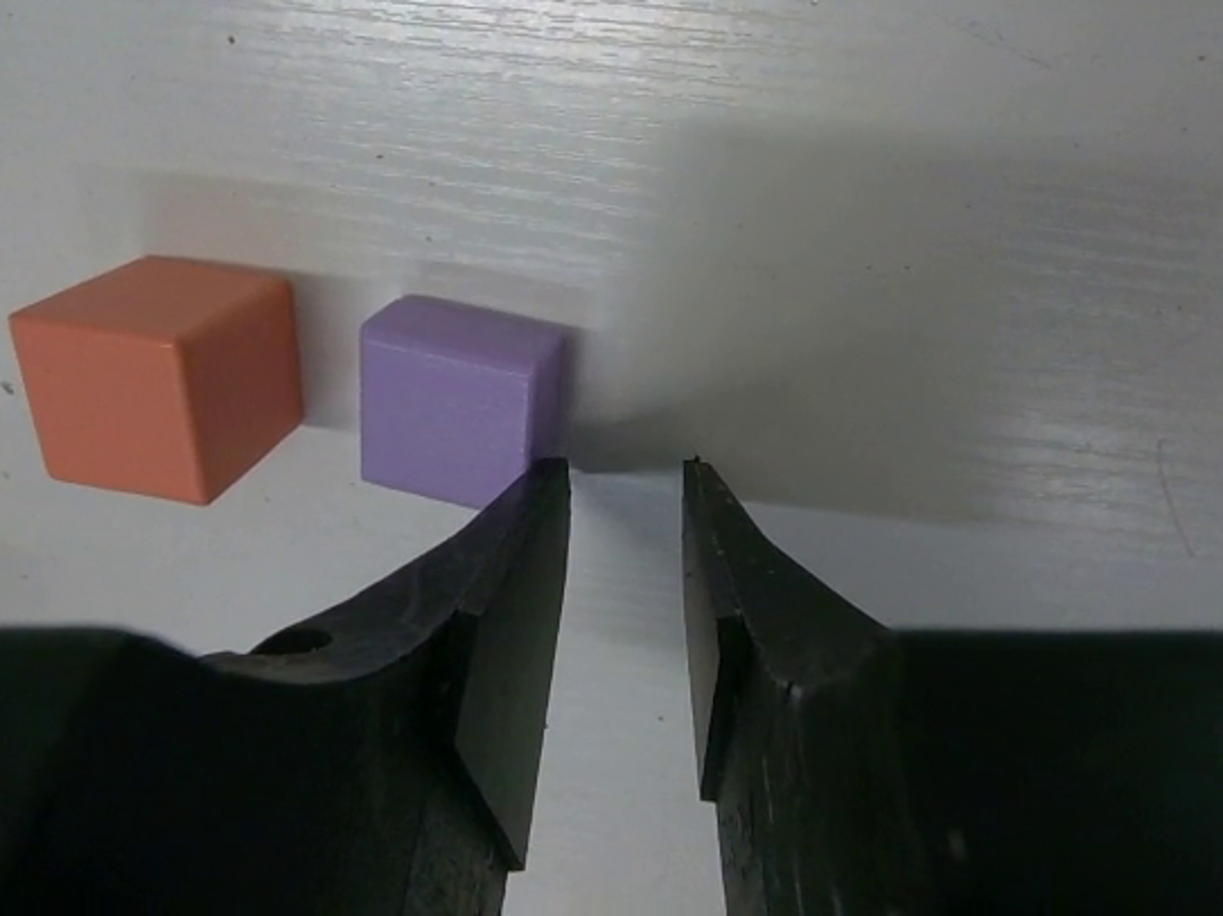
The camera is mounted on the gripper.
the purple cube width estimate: 32 millimeters
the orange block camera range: 128 millimeters
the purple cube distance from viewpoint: 139 millimeters
